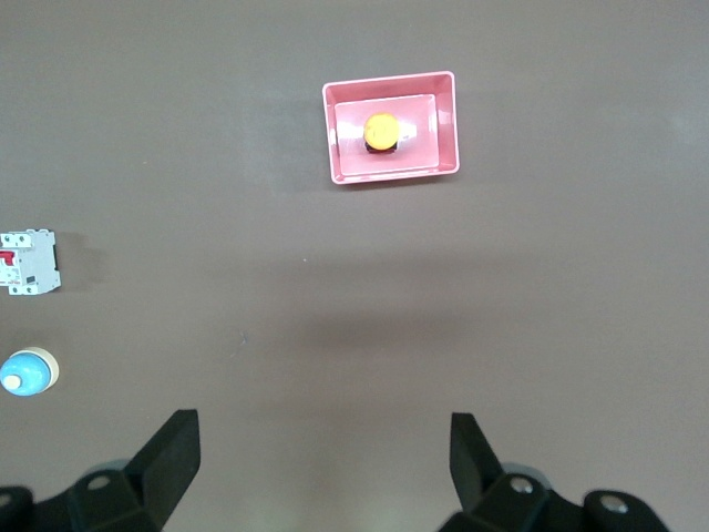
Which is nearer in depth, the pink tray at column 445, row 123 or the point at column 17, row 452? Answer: pink tray at column 445, row 123
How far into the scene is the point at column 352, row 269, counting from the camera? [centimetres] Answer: 57.3
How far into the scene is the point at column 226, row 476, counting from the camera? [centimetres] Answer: 62.7
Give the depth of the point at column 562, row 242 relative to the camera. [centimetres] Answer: 56.9
